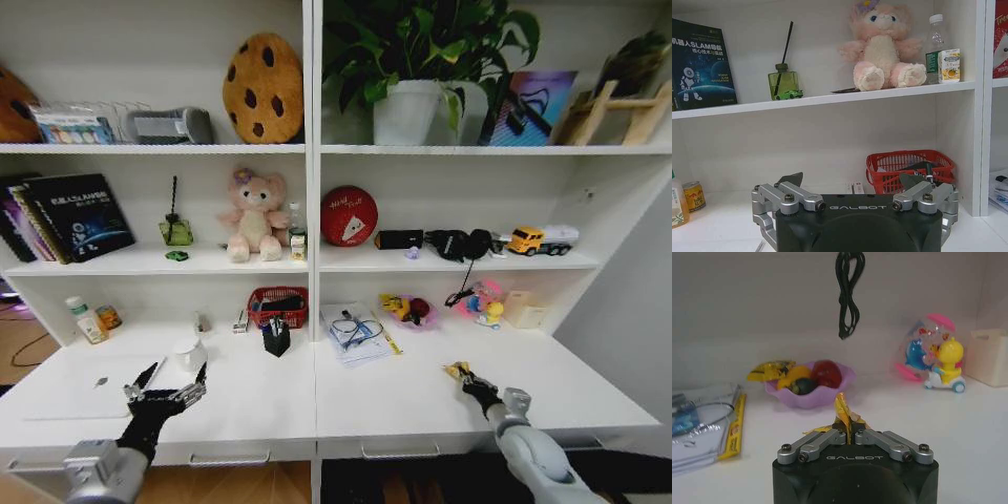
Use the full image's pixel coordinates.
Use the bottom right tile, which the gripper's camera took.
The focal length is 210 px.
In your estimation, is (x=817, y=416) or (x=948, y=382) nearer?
(x=817, y=416)

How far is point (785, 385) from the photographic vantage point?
0.447m

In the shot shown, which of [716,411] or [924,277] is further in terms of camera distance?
[924,277]

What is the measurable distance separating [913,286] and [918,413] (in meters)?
0.356

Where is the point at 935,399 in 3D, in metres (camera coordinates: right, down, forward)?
(0.214, 0.043, 0.446)

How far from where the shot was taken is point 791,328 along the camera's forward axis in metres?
0.536

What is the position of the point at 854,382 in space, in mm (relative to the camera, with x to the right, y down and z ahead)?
(46, 9, 556)

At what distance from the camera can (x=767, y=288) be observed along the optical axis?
1.627 feet

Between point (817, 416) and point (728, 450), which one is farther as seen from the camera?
point (817, 416)

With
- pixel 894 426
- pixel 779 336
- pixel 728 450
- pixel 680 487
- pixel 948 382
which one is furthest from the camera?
pixel 779 336

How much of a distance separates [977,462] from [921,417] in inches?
4.73

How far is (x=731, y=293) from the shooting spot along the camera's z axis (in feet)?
1.596

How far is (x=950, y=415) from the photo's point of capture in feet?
1.263

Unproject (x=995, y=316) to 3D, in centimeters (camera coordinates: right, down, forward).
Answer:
(43.1, -17.5, 55.5)

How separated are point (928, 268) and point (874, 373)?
0.316 m

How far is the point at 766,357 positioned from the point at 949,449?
46.5cm

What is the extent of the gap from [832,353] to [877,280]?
22.2 cm

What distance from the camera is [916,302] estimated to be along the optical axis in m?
0.565

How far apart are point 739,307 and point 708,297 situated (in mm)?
67

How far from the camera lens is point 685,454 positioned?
0.981ft

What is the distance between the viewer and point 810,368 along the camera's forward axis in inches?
21.03

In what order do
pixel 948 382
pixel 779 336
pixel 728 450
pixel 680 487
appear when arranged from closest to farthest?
pixel 680 487 → pixel 728 450 → pixel 948 382 → pixel 779 336

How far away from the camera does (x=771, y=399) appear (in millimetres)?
486
